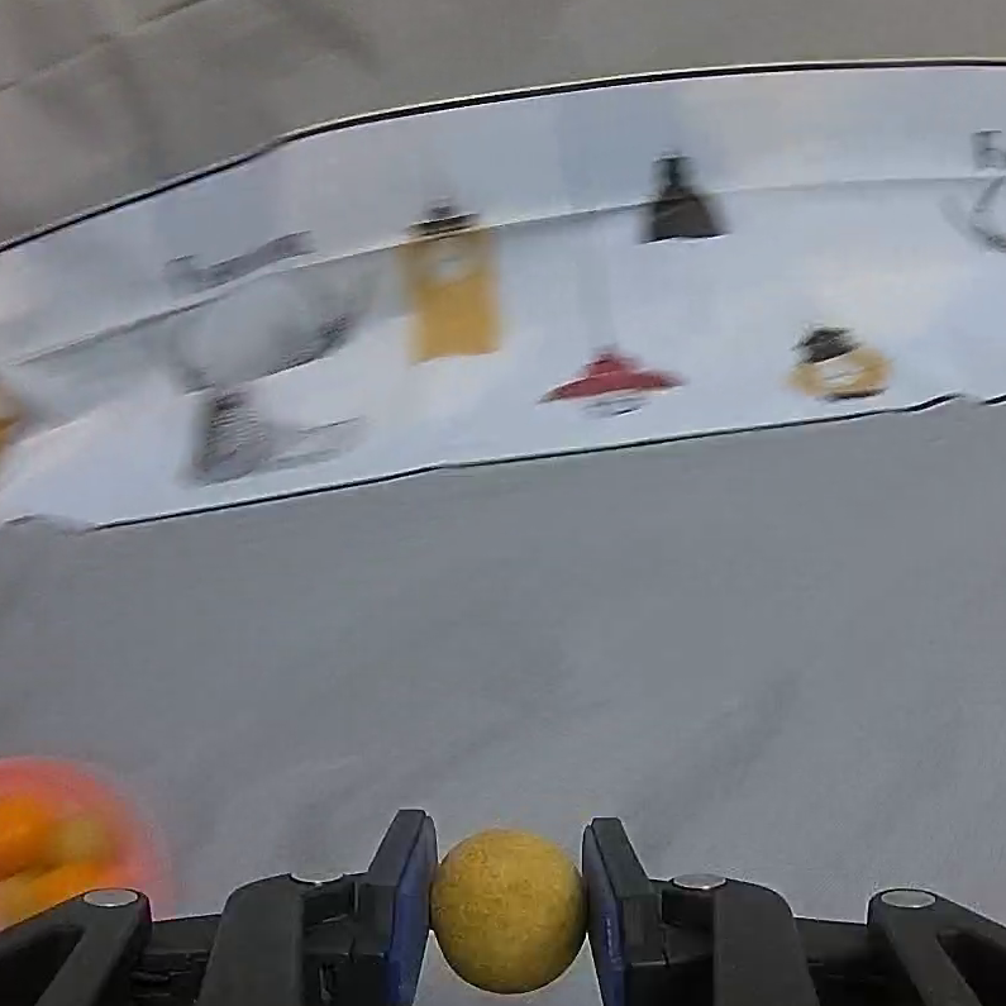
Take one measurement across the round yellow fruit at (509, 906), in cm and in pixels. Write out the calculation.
True span ≈ 2.2 cm
Edge pixels: (509, 830), (509, 995)
Apparent span = 995 − 830 = 165 px
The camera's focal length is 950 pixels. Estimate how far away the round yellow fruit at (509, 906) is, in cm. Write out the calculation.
Distance from the camera = focal length × true span / apparent span = 950 × 2.2 / 165 = 12.7 cm
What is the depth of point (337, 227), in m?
0.595
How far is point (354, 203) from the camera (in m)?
0.589
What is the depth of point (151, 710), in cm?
42.4
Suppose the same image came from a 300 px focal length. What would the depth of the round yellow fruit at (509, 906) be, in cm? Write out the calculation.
Distance from the camera = focal length × true span / apparent span = 300 × 2.2 / 165 = 4.0 cm
